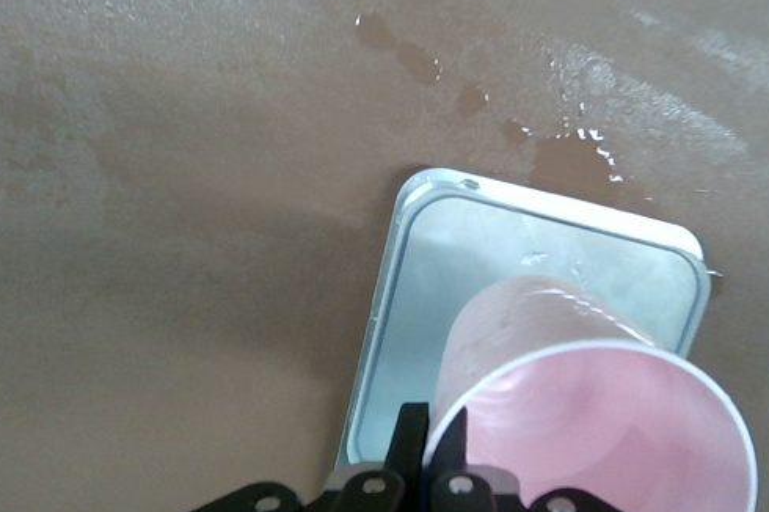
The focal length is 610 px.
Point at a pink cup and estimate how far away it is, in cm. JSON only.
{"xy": [579, 405], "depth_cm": 21.4}
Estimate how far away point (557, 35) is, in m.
0.277
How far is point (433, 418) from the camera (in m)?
0.150
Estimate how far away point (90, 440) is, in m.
0.307
